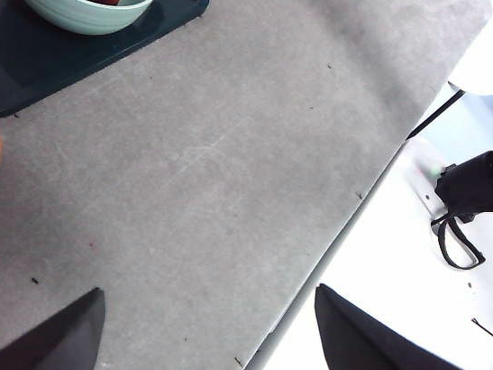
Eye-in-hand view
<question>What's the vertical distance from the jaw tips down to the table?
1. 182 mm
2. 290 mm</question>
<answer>1.</answer>
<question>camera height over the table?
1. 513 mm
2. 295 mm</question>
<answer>2.</answer>
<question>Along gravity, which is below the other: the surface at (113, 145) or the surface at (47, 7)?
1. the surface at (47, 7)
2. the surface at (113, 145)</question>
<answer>2.</answer>
